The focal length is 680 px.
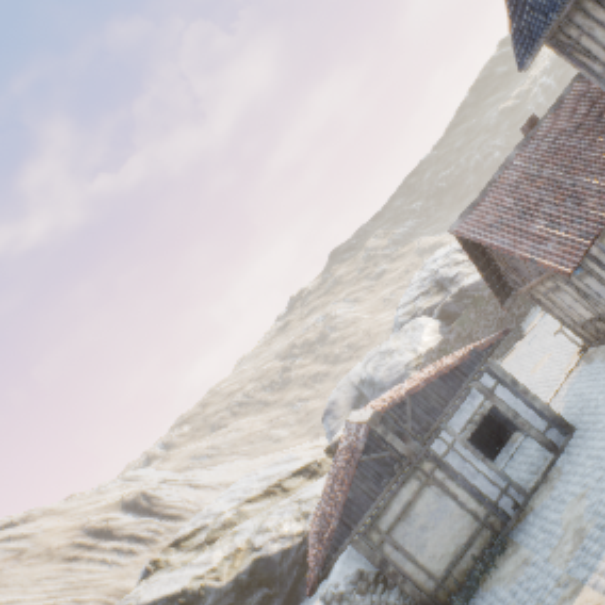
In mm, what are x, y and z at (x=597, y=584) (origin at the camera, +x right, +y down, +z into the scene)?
(5200, 4850, 11823)

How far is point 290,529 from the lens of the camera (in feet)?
96.2

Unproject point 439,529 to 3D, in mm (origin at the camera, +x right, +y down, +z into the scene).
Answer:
(3611, 5615, 17584)

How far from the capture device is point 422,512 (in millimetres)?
17663

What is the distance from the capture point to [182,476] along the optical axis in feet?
216

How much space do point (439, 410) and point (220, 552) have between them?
15541mm

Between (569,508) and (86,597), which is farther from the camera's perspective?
(86,597)

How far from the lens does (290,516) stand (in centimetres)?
3036

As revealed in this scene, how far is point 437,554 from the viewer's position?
17.5m

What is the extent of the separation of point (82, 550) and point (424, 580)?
47.7m

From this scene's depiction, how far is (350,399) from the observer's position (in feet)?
140

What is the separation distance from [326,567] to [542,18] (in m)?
13.8

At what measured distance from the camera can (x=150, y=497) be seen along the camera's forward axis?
2423 inches

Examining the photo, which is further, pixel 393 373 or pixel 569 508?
pixel 393 373

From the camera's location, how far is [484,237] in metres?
18.6

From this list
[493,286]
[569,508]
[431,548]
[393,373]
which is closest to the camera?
[569,508]

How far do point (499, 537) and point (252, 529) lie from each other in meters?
15.6

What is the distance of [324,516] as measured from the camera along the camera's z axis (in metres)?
21.4

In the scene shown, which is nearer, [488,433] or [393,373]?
[488,433]

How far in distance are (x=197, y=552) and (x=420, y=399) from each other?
693 inches

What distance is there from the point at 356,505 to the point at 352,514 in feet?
0.73

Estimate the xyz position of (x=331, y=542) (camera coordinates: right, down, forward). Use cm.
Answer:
(89, 577, 1763)

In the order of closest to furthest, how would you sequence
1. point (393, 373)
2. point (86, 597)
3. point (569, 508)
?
point (569, 508), point (393, 373), point (86, 597)
